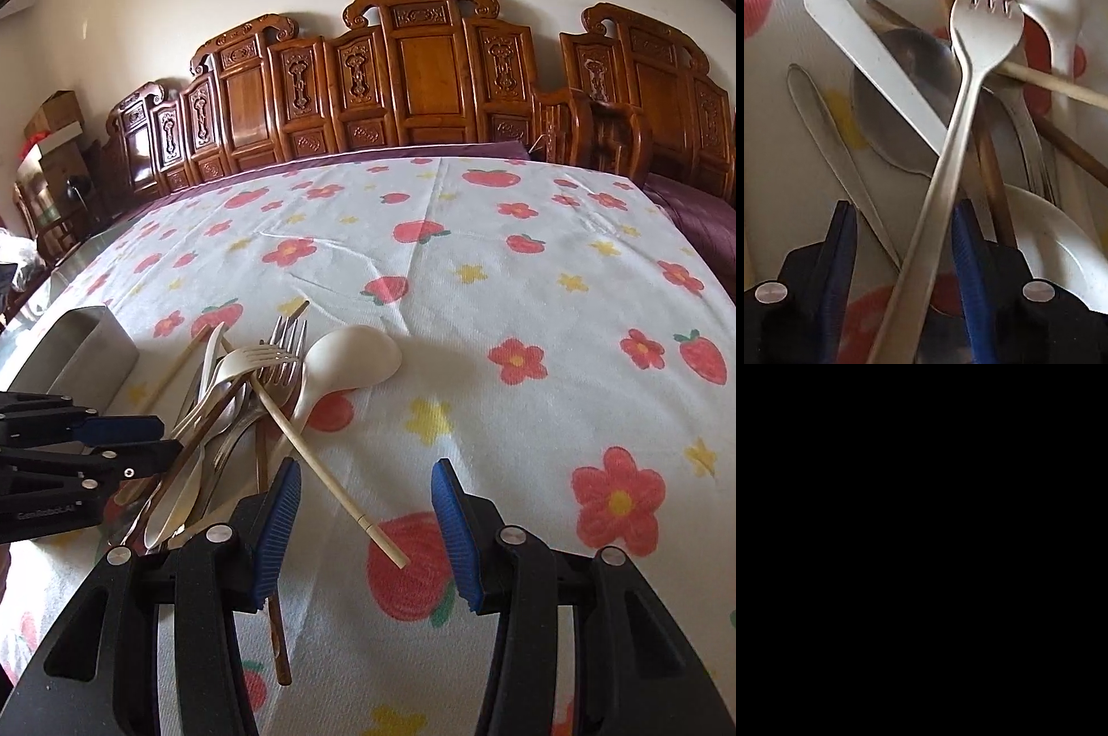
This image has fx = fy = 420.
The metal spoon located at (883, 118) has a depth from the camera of 14 centimetres.
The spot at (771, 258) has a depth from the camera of 13 centimetres.
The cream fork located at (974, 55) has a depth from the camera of 12 centimetres.
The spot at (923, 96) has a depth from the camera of 14 centimetres.
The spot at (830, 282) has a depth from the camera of 9 centimetres.
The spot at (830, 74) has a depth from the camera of 15 centimetres.
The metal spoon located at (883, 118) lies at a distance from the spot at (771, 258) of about 6 centimetres.
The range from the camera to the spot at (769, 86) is 14 centimetres.
